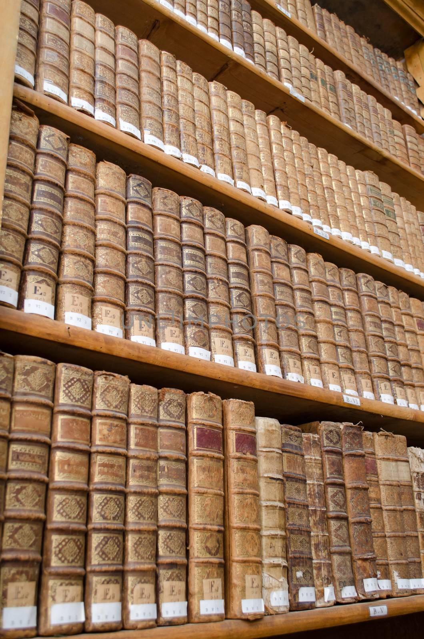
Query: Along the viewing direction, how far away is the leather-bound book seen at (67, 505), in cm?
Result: 123.4 centimetres
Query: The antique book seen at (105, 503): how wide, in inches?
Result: 1.9 inches
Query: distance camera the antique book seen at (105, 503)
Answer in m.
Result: 1.271 metres
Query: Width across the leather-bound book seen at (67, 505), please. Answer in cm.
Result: 5.3 centimetres
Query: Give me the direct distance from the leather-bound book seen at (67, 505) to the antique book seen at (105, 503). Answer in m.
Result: 0.061 metres
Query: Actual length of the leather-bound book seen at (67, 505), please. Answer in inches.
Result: 14.5 inches
